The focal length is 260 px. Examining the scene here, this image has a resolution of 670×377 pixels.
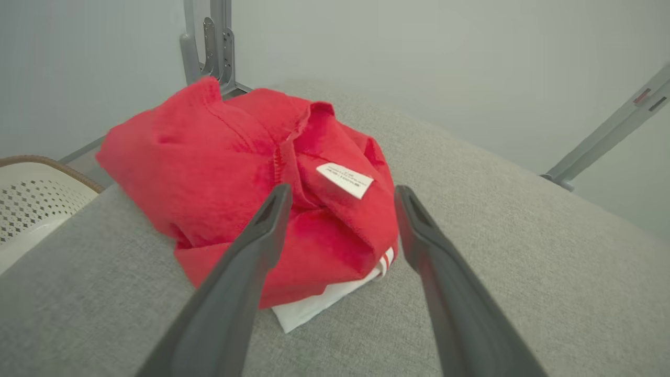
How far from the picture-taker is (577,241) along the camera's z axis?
25.0 cm

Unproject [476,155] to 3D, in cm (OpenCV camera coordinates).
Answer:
(17.0, -3.0, 30.4)

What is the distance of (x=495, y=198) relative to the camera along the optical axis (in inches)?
10.19

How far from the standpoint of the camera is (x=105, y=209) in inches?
6.66

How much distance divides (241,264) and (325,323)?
0.106 metres

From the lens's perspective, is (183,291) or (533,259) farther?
(533,259)

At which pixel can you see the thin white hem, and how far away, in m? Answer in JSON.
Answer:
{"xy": [313, 309], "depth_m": 0.156}

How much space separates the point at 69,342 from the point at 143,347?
38 mm

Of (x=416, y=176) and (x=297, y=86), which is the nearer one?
(x=416, y=176)

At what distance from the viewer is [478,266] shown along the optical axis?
202 millimetres

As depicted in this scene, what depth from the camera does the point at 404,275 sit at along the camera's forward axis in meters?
0.184

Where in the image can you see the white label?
[344, 179]

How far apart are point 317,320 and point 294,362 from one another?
0.025 meters

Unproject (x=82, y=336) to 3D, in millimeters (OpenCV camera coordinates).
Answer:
(-134, 83, 127)

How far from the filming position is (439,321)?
65mm

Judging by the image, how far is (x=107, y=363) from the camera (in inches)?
4.85

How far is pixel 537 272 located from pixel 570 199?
152 millimetres

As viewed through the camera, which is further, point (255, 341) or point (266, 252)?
point (255, 341)

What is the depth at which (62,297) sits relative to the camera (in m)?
0.135
